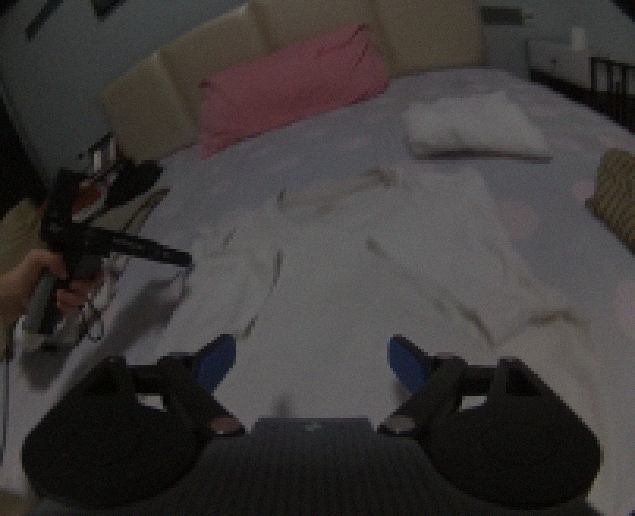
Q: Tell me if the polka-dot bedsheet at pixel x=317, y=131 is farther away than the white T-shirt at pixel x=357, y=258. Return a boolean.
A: true
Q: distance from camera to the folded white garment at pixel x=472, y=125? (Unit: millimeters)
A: 370 mm
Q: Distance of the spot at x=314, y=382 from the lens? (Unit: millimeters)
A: 216 mm
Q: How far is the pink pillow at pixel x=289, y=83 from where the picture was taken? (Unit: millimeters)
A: 852 mm
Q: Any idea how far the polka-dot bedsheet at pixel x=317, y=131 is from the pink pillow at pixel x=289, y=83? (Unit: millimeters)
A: 332 mm
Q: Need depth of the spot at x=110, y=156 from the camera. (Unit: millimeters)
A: 1233 mm
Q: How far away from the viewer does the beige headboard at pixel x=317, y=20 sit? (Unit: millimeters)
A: 845 mm
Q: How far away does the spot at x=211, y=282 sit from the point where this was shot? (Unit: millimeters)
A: 351 mm
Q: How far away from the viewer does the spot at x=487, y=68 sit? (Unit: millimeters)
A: 849 mm
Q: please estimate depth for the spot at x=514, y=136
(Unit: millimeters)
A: 337 mm
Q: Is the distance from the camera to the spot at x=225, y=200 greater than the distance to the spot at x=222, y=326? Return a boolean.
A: true
